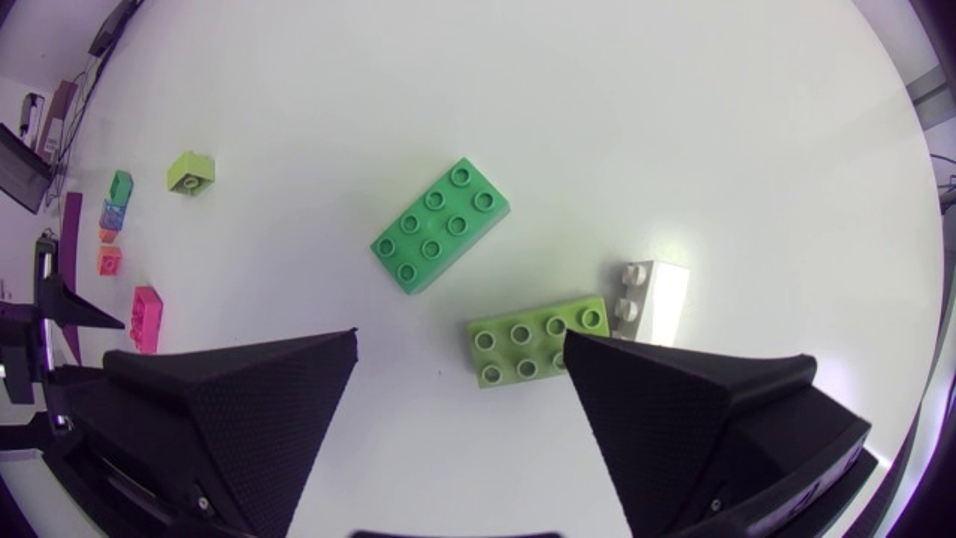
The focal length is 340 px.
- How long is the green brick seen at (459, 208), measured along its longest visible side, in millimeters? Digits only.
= 62
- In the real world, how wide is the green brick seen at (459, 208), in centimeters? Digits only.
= 3.3
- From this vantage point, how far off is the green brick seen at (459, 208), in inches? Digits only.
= 6.0
